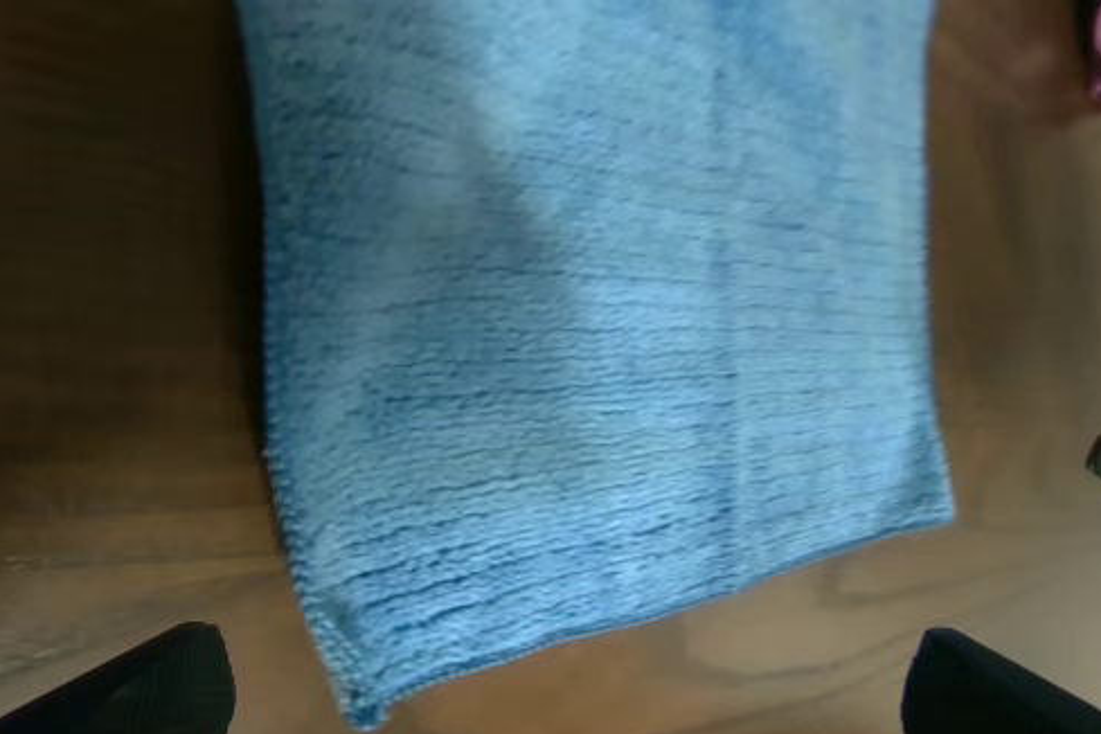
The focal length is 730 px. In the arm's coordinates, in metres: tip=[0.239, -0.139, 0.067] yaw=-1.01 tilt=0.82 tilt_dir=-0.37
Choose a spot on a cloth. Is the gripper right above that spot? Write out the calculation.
Cloth: at (604, 413)
Going straight down, the gripper lands at: (329, 568)
Error right in the image ≈ 0.083 m
Error up in the image ≈ 0.032 m
Image right, in the arm's axes = (cos(yaw), sin(yaw)) = (cos(-1.01), sin(-1.01)) = (0.532, -0.847)
Image up, in the arm's axes = (-sin(yaw), cos(yaw)) = (0.847, 0.532)
Move = error right × image right + error up × image up = 0.083 × (0.532, -0.847) + 0.032 × (0.847, 0.532) = (0.071, -0.053) m
New position = tip + move = (0.239, -0.139) + (0.071, -0.053) = (0.310, -0.192) m
Distance to move = √(0.071² + (-0.053)²) = 0.089 m
Lined up (within 0.02 m)? 0.089 ≥ 0.02, so no
